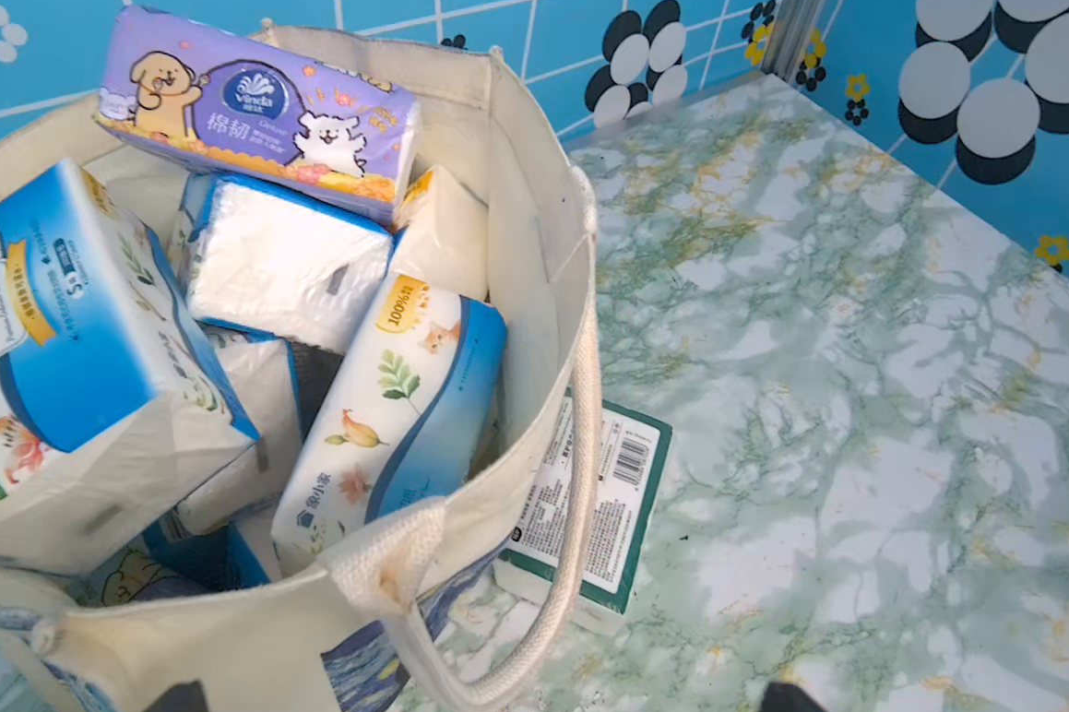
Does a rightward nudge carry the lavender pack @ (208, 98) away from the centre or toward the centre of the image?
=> Toward the centre
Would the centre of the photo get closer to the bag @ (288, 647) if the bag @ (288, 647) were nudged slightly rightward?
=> Yes
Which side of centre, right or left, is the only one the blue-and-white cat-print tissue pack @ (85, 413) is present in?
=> Left
